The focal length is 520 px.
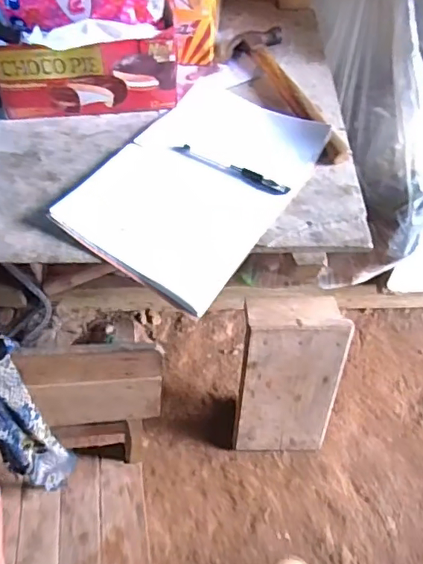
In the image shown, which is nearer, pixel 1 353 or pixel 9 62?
pixel 1 353

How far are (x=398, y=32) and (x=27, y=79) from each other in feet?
1.757

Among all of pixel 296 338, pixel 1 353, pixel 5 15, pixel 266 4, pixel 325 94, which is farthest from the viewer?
pixel 296 338

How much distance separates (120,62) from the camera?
0.647m

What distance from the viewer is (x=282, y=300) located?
1160mm

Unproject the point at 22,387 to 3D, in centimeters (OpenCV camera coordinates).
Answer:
(-21.5, 12.0, 58.8)

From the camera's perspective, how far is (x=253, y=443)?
1.288 meters

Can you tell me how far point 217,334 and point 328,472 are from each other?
0.460 meters

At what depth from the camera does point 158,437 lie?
1305 mm

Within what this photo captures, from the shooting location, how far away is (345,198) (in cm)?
64.5

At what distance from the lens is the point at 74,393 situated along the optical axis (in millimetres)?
646

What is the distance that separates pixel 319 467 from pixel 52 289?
81.9 cm

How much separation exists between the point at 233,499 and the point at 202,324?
1.545 feet

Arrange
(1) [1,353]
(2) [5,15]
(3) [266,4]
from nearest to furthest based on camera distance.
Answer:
(1) [1,353], (2) [5,15], (3) [266,4]

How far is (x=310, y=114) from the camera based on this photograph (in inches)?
27.94

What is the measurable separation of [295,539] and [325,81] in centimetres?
99.1

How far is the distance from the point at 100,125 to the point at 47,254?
0.222 metres

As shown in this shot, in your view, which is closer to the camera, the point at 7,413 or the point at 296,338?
the point at 7,413

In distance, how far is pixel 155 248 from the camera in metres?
0.589

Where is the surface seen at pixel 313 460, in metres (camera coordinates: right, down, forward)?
(0.252, 0.441, 1.300)

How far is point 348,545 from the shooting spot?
3.934 ft

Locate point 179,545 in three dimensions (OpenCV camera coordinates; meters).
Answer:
(-0.074, 0.597, 1.183)

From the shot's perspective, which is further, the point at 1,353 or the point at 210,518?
the point at 210,518
